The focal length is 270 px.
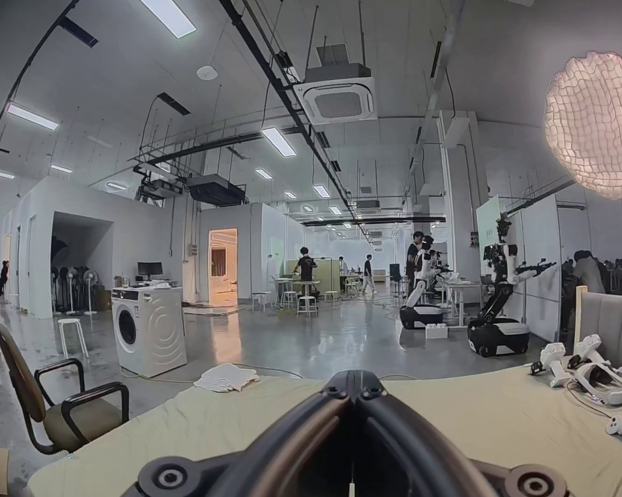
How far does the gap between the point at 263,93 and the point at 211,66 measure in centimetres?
346.3

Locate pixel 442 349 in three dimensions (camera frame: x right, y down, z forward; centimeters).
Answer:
(157.3, 124.5, 279.8)

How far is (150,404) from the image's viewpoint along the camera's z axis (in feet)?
5.139

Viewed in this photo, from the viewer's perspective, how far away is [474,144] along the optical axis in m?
5.575

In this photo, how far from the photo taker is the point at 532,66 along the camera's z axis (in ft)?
10.649

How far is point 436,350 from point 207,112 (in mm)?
7268

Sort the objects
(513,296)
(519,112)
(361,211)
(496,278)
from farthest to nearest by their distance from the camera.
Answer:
(361,211), (519,112), (513,296), (496,278)

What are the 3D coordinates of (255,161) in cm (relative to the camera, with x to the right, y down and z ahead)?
(-185.2, -279.6, 825.5)

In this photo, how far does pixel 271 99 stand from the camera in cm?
570.0

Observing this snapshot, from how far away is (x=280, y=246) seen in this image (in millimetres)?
7911

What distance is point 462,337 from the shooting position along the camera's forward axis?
3.146 metres

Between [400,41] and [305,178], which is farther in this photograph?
[305,178]

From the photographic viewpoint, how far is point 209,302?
7.573 metres

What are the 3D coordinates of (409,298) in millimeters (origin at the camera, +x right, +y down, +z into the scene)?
(1576, 812, 4009)

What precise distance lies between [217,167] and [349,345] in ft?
21.442

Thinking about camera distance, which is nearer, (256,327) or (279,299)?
(256,327)

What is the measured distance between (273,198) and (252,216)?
1170 millimetres

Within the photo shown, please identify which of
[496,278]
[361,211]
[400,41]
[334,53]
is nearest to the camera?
[496,278]

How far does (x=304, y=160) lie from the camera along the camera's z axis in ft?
26.179

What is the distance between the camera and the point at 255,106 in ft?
19.706

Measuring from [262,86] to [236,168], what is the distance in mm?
3299

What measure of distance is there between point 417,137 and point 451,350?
6242 millimetres

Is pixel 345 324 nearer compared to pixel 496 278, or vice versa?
pixel 496 278
